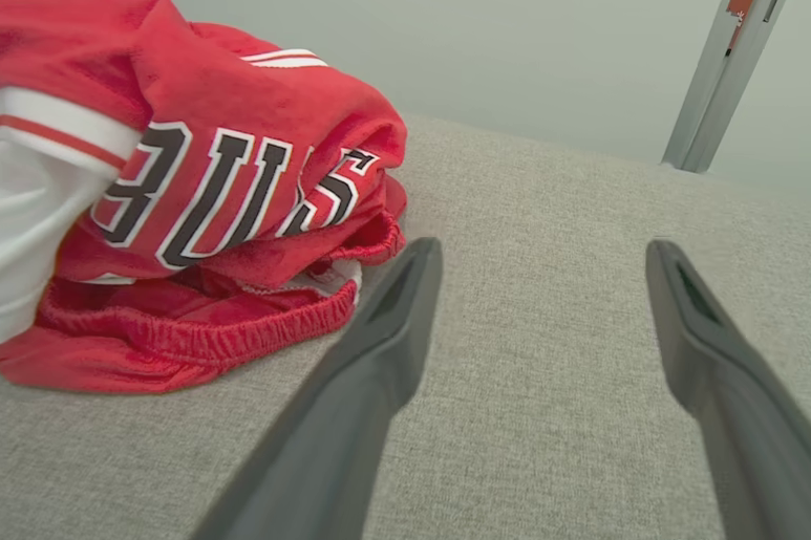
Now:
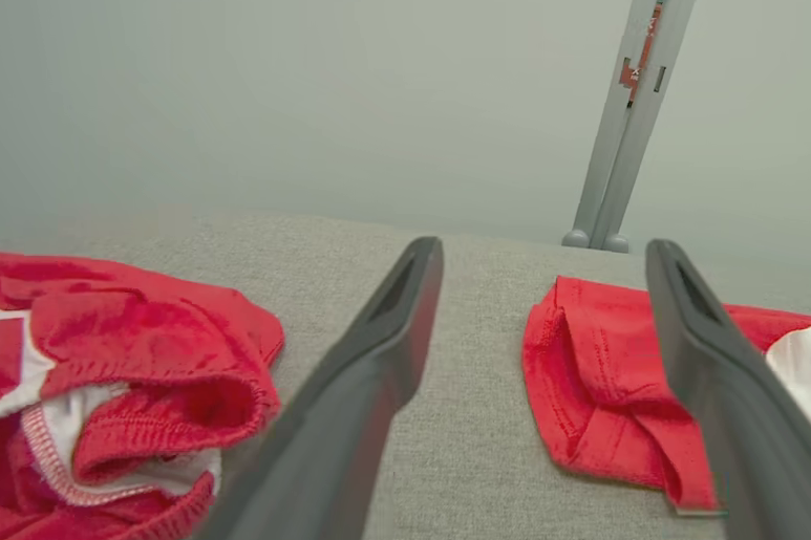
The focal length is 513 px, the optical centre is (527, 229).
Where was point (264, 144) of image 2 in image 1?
[376, 56]
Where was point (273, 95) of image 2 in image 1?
[386, 8]
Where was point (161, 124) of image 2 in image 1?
[286, 32]
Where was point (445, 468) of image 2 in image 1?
[543, 315]
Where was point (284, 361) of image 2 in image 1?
[408, 218]
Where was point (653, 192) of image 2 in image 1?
[751, 128]
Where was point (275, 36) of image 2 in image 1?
out of view
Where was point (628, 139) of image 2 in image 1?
[732, 70]
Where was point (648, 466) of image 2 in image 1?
hidden
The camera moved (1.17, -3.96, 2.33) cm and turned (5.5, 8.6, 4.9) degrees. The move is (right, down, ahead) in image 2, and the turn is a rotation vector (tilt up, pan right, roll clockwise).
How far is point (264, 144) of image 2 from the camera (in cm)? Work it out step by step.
Same point in image 1: (376, 56)
Lens distortion: small
Without the rotation = (376, 56) rotated by (-5.5, -8.6, -4.9) degrees = (280, 118)
Shift in y = 118 - 144 = -26 px
Pixels from centre = 118 - 229 = -111 px
Depth = (focal length * move down - pixels from centre * move ahead) / shift = (513 * (-3.96) - (-111) * 2.33) / (-26) = (-2031.48 - (-258.63)) / (-26) = -1772.85 / (-26) = 68.2 cm
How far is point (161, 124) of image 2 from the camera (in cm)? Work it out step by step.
Same point in image 1: (286, 32)
Lens distortion: too large to triangulate
Depth by eye ≈ 64.4 cm
